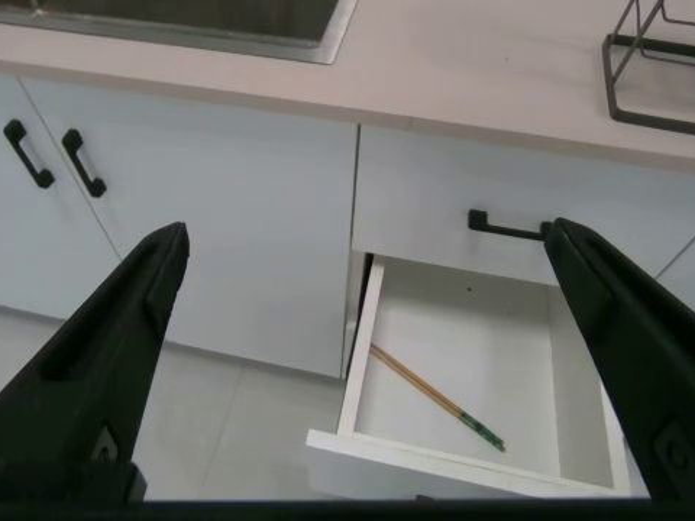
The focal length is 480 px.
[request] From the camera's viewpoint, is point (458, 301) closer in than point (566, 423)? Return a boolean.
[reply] False
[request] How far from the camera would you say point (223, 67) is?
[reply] Depth: 46.5 cm.
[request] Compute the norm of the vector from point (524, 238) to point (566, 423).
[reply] I get 29.5 cm.
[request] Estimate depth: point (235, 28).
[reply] Looks like 50.3 cm.
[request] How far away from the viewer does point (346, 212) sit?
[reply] Maybe 55.0 cm.
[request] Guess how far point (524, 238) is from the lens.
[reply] About 51.0 cm from the camera.
